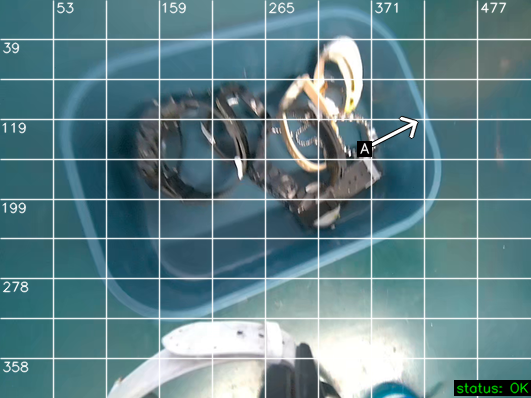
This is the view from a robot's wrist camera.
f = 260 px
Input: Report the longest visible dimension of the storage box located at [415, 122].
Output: 23.9 centimeters
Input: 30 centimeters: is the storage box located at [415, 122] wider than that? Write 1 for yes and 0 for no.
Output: 0
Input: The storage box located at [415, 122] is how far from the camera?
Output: 20.3 centimeters
